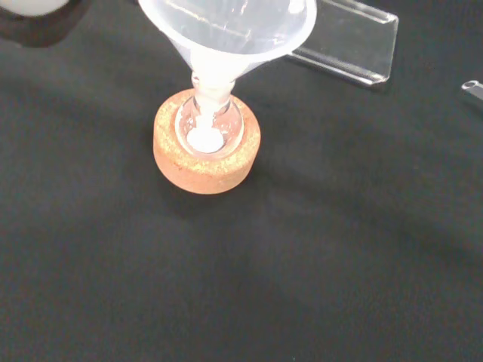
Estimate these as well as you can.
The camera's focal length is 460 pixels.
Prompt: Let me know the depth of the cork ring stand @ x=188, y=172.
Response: 0.32 m

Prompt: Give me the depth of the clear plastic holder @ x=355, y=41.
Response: 0.46 m

